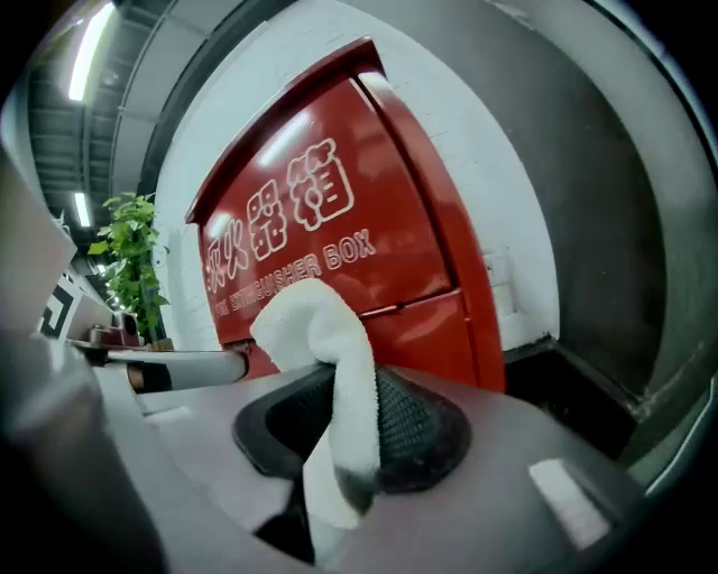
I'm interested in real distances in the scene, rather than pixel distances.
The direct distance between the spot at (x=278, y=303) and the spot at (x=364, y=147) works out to five inches.
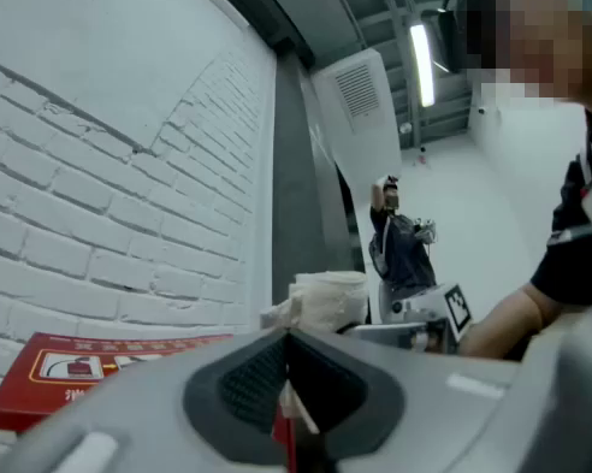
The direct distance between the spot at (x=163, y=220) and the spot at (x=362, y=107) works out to ninety-three inches.
